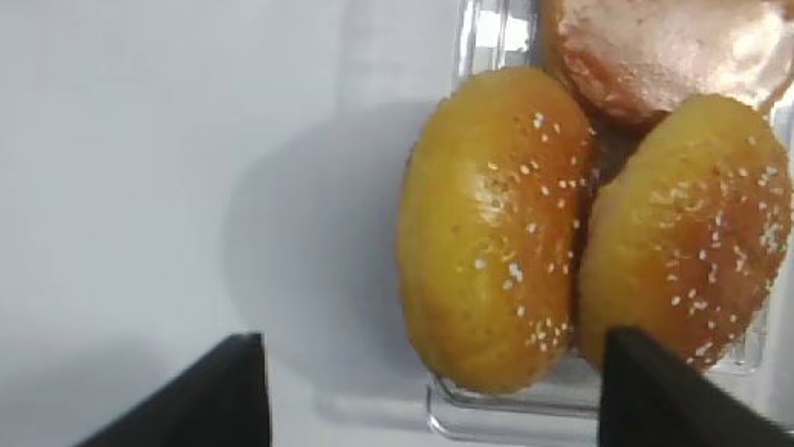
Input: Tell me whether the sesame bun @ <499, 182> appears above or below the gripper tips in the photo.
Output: In the photo, the sesame bun @ <499, 182> is above the gripper tips.
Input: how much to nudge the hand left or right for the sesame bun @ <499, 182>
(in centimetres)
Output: Probably 1.6cm to the right.
